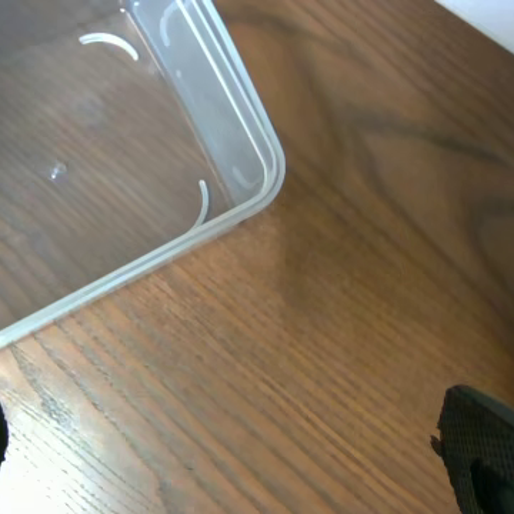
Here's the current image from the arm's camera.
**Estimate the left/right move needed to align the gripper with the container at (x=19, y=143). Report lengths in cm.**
12.0 centimetres to the left

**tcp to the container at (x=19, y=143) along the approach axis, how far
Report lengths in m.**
approx. 0.213 metres

